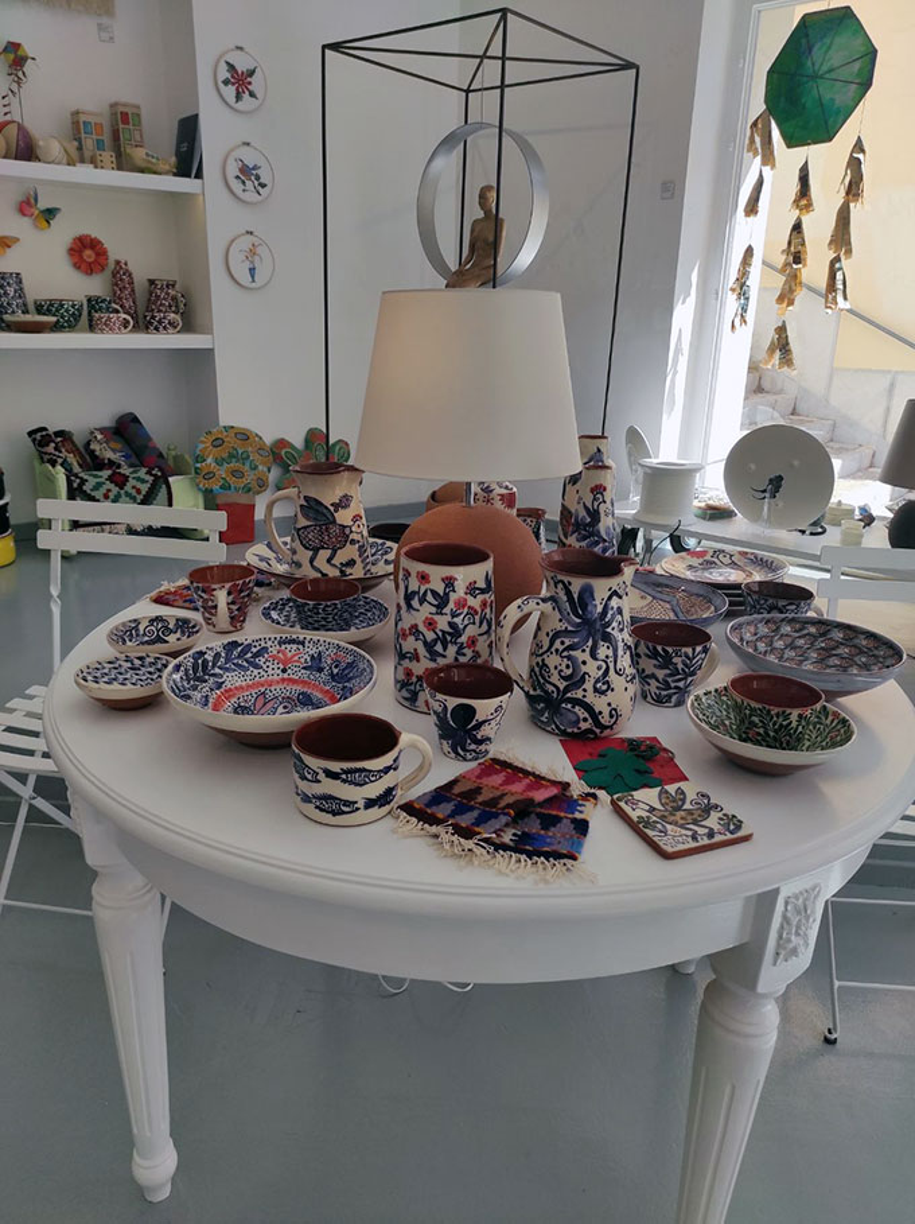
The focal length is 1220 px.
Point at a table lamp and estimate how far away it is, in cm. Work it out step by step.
Pixel: (472, 410)
Edges: (454, 291), (502, 606)
Size in the image = √((502 − 454)² + (606 − 291)²) = 319 px
Actual size ≈ 40.6 cm
Distance = focal length × actual size / size in the image = 1220 × 40.6 / 319 = 155.3 cm
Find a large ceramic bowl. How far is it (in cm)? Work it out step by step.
Pixel: (268, 683)
Edges: (166, 694), (373, 675)
Size in the image = √((373 − 166)² + (694 − 675)²) = 208 px
Actual size ≈ 26.0 cm
Distance = focal length × actual size / size in the image = 1220 × 26.0 / 208 = 152.5 cm
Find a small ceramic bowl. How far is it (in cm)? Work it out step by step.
Pixel: (758, 754)
Edges: (690, 721), (849, 746)
Size in the image = √((849 − 690)² + (746 − 721)²) = 161 px
Actual size ≈ 18.7 cm
Distance = focal length × actual size / size in the image = 1220 × 18.7 / 161 = 141.7 cm
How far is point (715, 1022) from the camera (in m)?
1.392
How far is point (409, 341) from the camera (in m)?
1.559
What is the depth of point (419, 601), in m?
1.515
